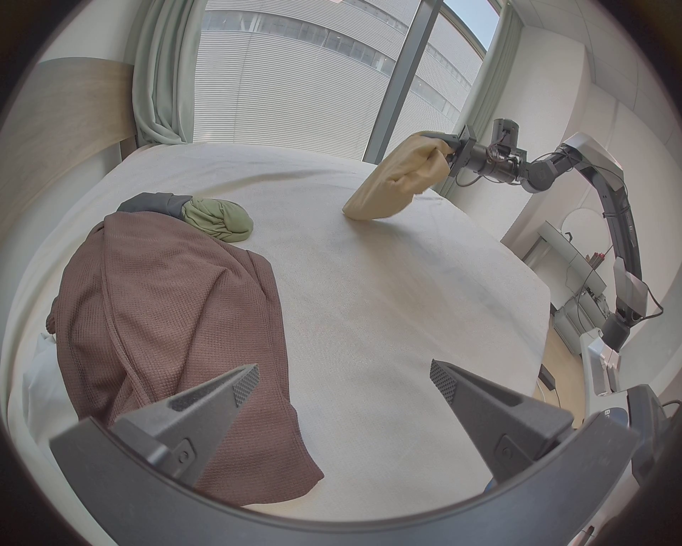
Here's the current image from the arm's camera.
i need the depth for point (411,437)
14.6 centimeters

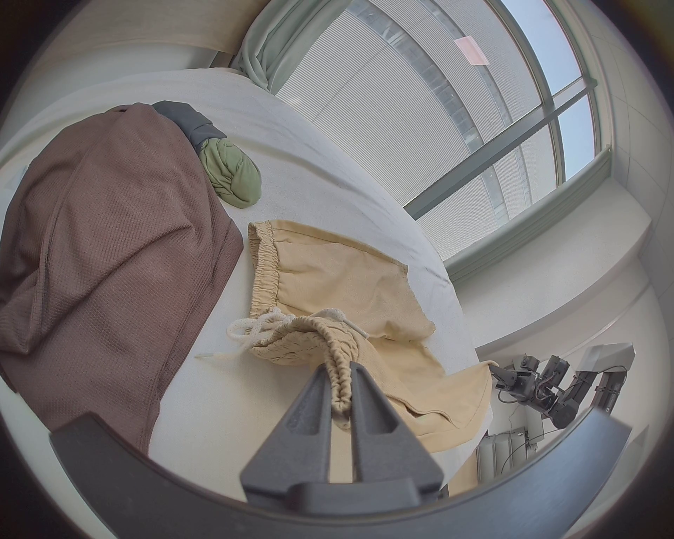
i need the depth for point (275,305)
19.3 centimeters

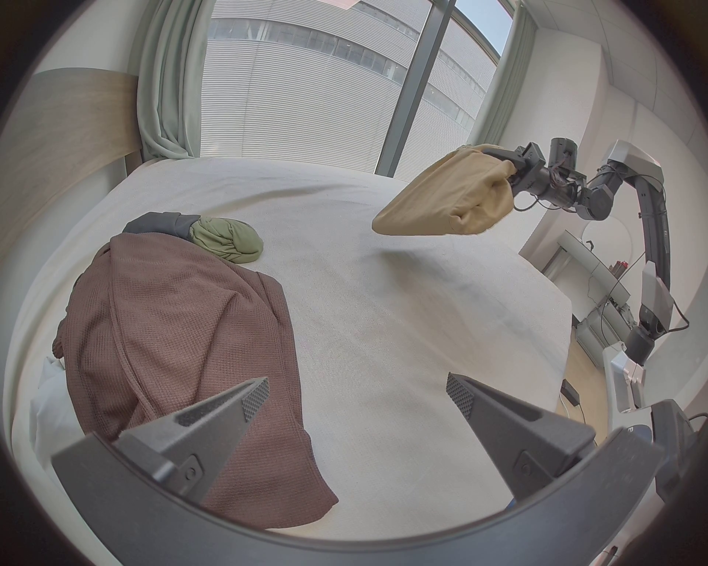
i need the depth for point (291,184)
61.3 centimeters

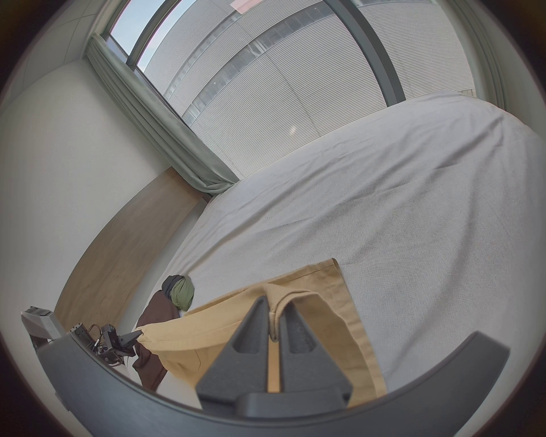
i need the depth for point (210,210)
105.5 centimeters

